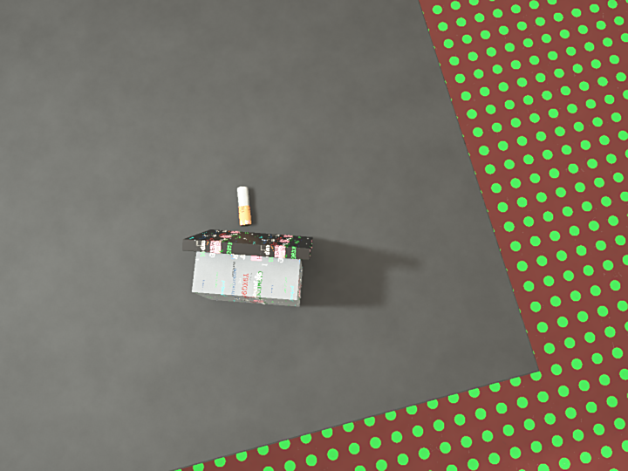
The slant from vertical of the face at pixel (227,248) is 75 deg.
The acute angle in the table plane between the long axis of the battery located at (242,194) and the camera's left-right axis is 84 deg.
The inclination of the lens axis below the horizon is 79 deg.
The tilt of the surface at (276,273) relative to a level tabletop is 0 deg.
